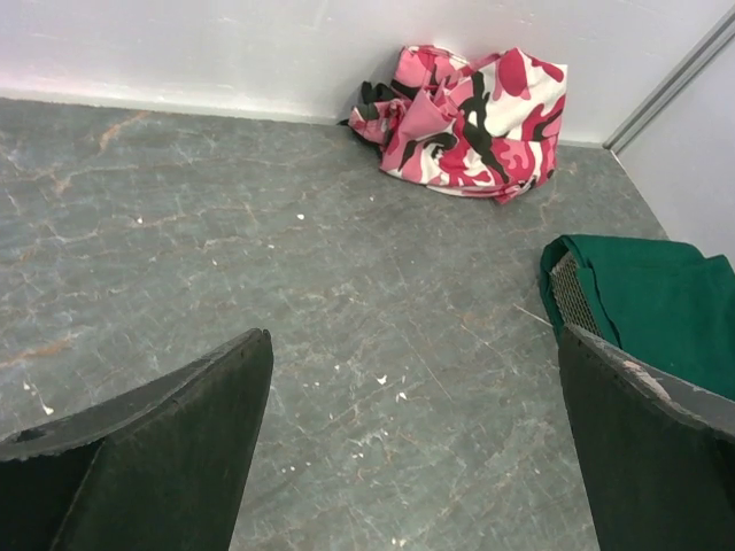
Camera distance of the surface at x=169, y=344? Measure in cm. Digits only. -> 43.7
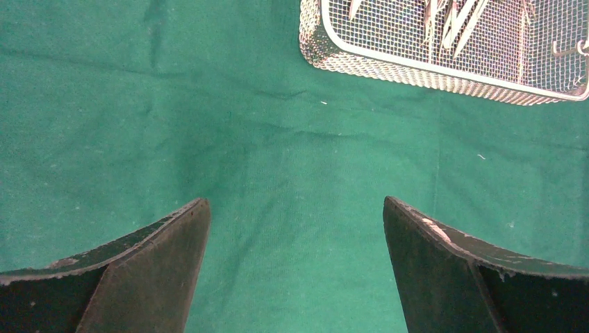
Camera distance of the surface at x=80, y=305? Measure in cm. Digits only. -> 6.0
